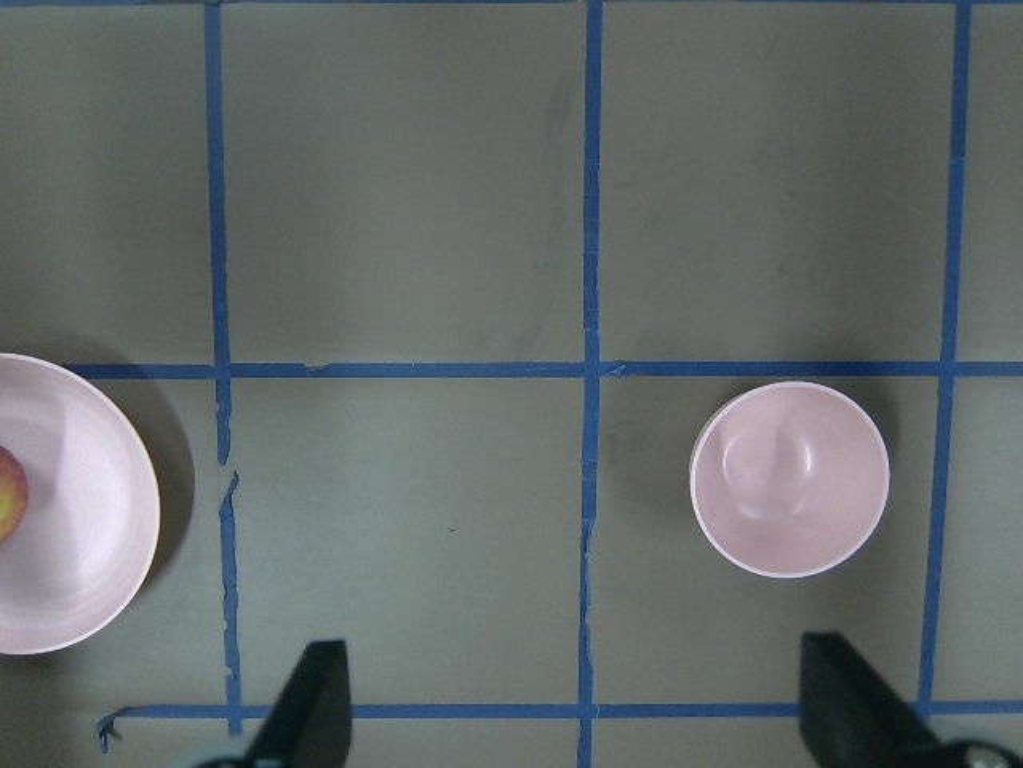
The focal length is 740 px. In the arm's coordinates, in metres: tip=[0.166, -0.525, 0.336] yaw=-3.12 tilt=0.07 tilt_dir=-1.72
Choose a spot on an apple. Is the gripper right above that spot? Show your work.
Apple: pixel (11, 472)
Spot straight below the gripper: (532, 454)
Error right in the picture ≈ -0.325 m
Error up in the picture ≈ -0.001 m
Picture right, in the arm's axes = (cos(yaw), sin(yaw)) = (cos(-3.12), sin(-3.12)) = (-1.000, -0.022)
Picture up, in the arm's axes = (-sin(yaw), cos(yaw)) = (0.022, -1.000)
Move = error right · picture right + error up · picture up = -0.325 · (-1.000, -0.022) + (-0.001) · (0.022, -1.000) = (0.325, 0.008) m
New position = tip + move = (0.166, -0.525) + (0.325, 0.008) = (0.491, -0.517) m
Distance to move = √(0.325² + 0.008²) = 0.325 m
Lined up (within 0.02 m)? 0.325 ≥ 0.02, so no
